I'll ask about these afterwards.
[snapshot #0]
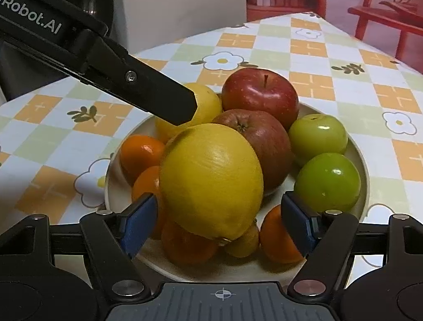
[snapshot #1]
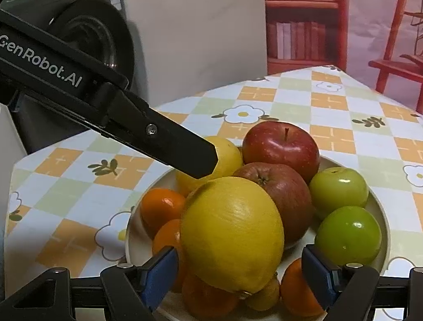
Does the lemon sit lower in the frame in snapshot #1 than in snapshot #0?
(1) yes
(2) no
1
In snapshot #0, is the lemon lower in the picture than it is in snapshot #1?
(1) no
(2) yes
1
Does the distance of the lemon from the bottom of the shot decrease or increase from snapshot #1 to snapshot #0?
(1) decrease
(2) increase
2
